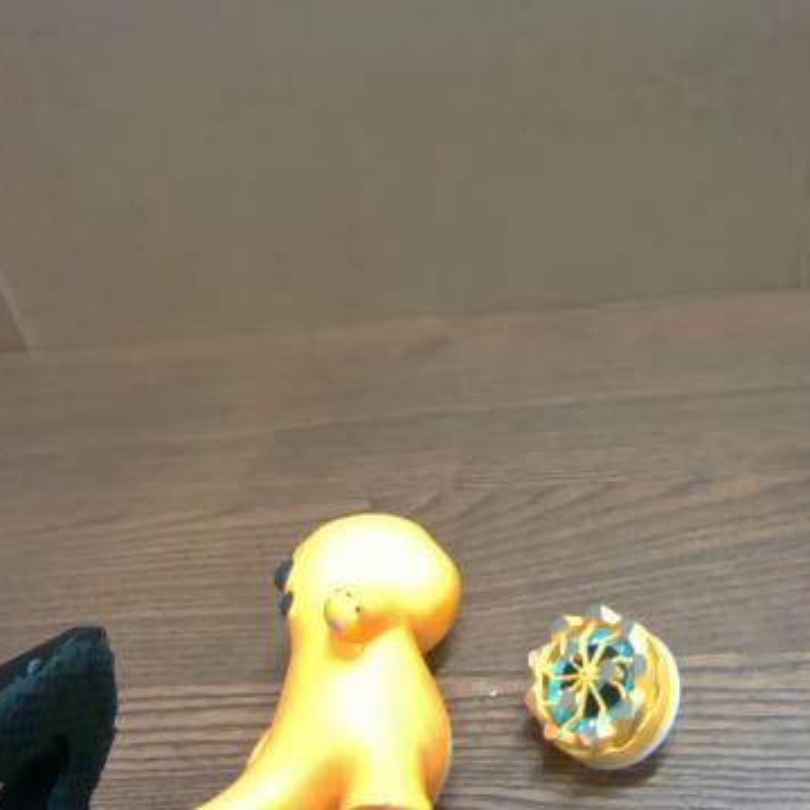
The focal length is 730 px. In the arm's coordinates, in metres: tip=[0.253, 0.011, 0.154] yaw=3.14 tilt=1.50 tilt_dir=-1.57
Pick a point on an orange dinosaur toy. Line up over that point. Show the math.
Orange dinosaur toy: at (354, 745)
Going straight down, the gripper lands: below the image
Gap right in the image: about -0.042 m
Gap up in the image: about 0.063 m
Image right, in the arm's axes = (cos(yaw), sin(yaw)) = (cos(3.14), sin(3.14)) = (-1.000, 0.002)
Image up, in the arm's axes = (-sin(yaw), cos(yaw)) = (-0.002, -1.000)
Move = gap right * image right + gap up * image up = -0.042 * (-1.000, 0.002) + 0.063 * (-0.002, -1.000) = (0.042, -0.063) m
New position = tip + move = (0.253, 0.011) + (0.042, -0.063) = (0.295, -0.052) m
Distance to move = sqrt(0.042^2 + (-0.063)^2) = 0.076 m
Lined up to begin with (within 0.02 m)? 0.076 >= 0.02, so no
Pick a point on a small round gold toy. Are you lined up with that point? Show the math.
Small round gold toy: at (604, 694)
Going straight down, the gripper lands: below the image
Gap right in the image: about 0.032 m
Gap up in the image: about 0.099 m
Image right, in the arm's axes = (cos(yaw), sin(yaw)) = (cos(3.14), sin(3.14)) = (-1.000, 0.002)
Image up, in the arm's axes = (-sin(yaw), cos(yaw)) = (-0.002, -1.000)
Move = gap right * image right + gap up * image up = 0.032 * (-1.000, 0.002) + 0.099 * (-0.002, -1.000) = (-0.032, -0.099) m
New position = tip + move = (0.253, 0.011) + (-0.032, -0.099) = (0.221, -0.088) m
Distance to move = sqrt((-0.032)^2 + (-0.099)^2) = 0.104 m
Lined up (within 0.02 m)? 0.104 >= 0.02, so no
